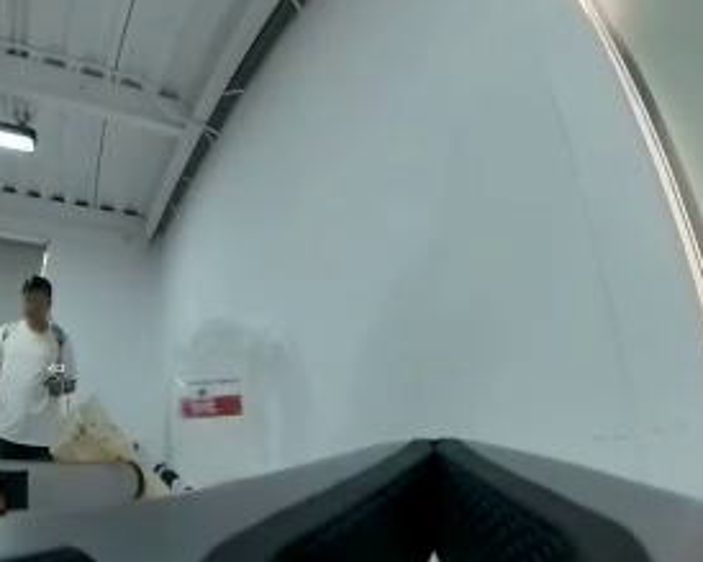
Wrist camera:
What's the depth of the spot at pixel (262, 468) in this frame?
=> 44.9 inches
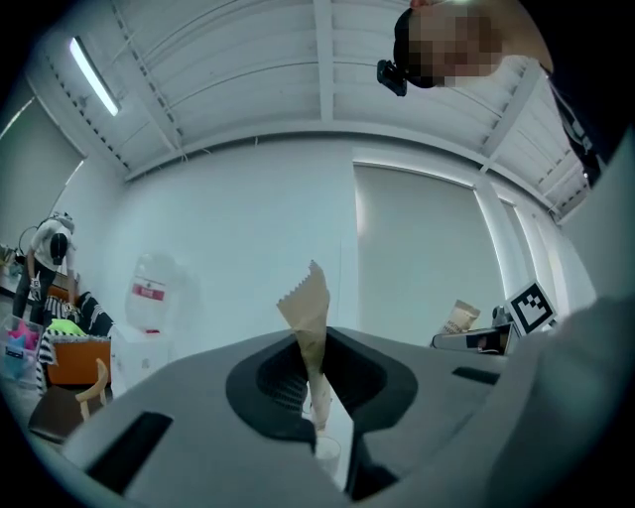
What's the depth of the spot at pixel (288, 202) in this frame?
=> 39.1 inches
